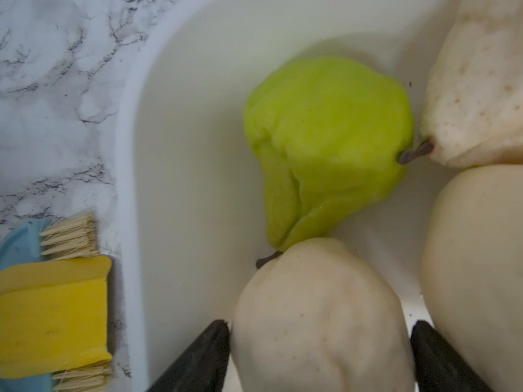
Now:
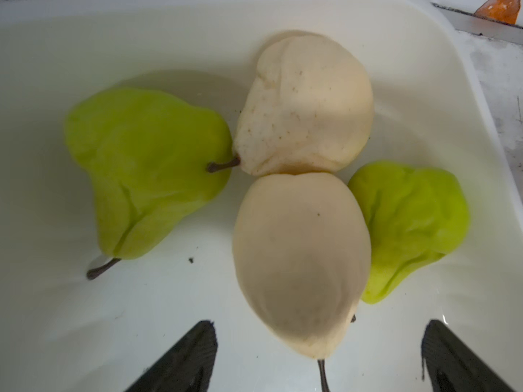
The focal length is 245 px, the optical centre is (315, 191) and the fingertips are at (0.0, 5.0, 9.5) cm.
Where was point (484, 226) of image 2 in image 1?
out of view
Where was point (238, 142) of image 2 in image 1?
[436, 120]
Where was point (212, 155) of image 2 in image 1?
[398, 139]
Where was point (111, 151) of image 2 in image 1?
[287, 134]
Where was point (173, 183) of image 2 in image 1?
[351, 175]
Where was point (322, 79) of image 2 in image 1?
out of view
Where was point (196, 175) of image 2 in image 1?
[378, 166]
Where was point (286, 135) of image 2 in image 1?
out of view
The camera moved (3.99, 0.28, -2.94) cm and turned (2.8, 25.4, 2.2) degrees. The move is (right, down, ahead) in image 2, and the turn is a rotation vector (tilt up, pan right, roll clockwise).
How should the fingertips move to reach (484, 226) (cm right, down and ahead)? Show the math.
In image 1: out of view, so can't triangulate
Depth ≈ 14.3 cm
Right of the camera = (x − centre x) × depth / focal length = (484 − 315) × 14.3 / 245 = 9.9 cm
Down from the camera = (y − centre y) × depth / focal length = (226 − 191) × 14.3 / 245 = 2.0 cm
From the fingertips = (right, down, depth) − fingertips = (9.9, 2.0, 14.3) − (0.0, 5.0, 9.5) = (9.9, -3.0, 4.8) cm
Is that point where the fingertips would close? no
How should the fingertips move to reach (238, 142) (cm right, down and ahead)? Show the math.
In image 1: (436, 120)
Lens distortion: small
Without the rotation = (436, 120) rotated by (-2.8, -25.4, -2.2) degrees = (316, 137)
Parallax in x = 316 − 238 = 78 px
Pixels from centre = 316 − 315 = 1 px
Depth = (focal length × move right − pixels from centre × move ahead) / parallax = (245 × 3.99 − 1 × (-2.94)) / 78 = (977.55 − (-2.94)) / 78 = 980.49 / 78 = 12.6 cm
Right of the camera = (x − centre x) × depth / focal length = (238 − 315) × 12.6 / 245 = -4.0 cm
Down from the camera = (y − centre y) × depth / focal length = (142 − 191) × 12.6 / 245 = -2.5 cm
From the fingertips = (right, down, depth) − fingertips = (-4.0, -2.5, 12.6) − (0.0, 5.0, 9.5) = (-4.0, -7.5, 3.1) cm
Is that point where the fingertips would close? no
